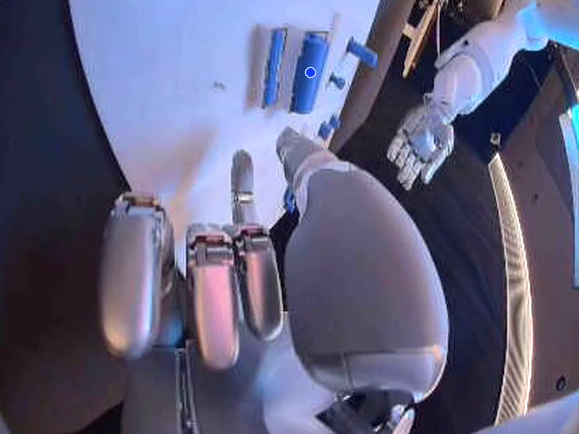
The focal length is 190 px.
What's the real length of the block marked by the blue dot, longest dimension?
66 mm.
